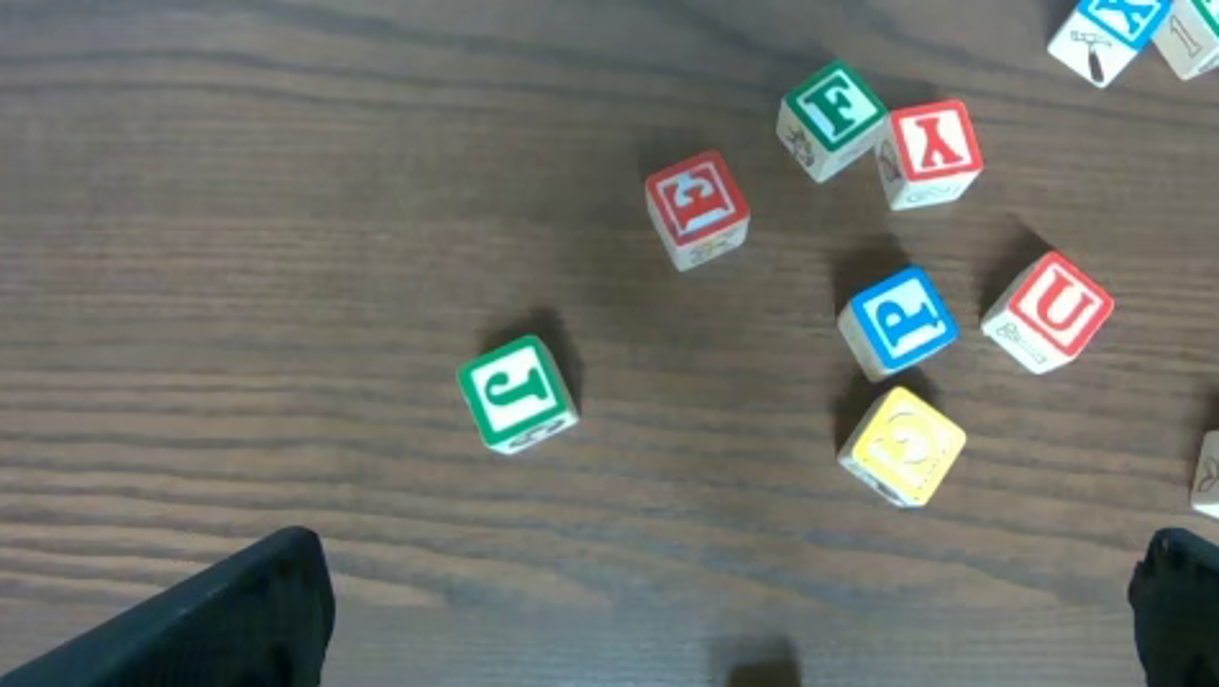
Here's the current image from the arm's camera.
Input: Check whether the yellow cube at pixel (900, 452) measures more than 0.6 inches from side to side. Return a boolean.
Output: True
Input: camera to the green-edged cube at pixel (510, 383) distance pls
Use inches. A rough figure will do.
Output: Roughly 11 inches
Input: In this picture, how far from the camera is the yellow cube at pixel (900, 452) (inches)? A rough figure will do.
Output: Roughly 11 inches
